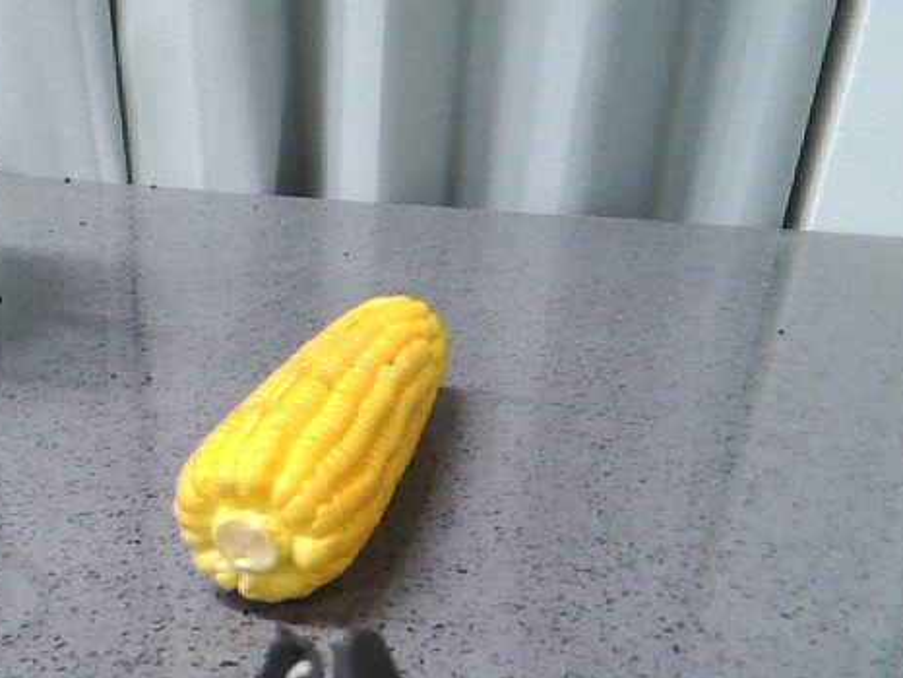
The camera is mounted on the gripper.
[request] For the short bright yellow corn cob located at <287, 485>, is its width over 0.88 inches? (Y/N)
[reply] Y.
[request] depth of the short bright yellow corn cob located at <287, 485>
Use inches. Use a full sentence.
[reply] The estimated depth of the short bright yellow corn cob located at <287, 485> from the camera is 9.1 inches.
